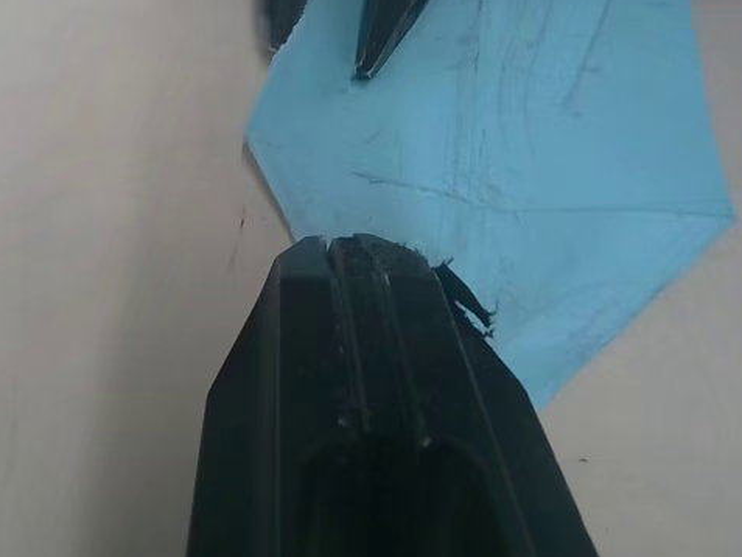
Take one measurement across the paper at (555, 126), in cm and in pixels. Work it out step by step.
Real size ≈ 8.6 cm
Edges: (305, 10), (731, 208)
Size in pixels = sqrt((731 - 305)^2 + (208 - 10)^2) = 470 px
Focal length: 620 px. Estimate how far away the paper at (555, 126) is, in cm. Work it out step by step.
Depth = focal length * real size / size in pixels = 620 * 8.6 / 470 = 11.3 cm
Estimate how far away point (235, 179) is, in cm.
11.9
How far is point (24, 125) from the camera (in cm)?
13.2
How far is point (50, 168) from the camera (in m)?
0.13
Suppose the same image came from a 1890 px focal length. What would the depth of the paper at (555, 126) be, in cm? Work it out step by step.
Depth = focal length * real size / size in pixels = 1890 * 8.6 / 470 = 34.6 cm
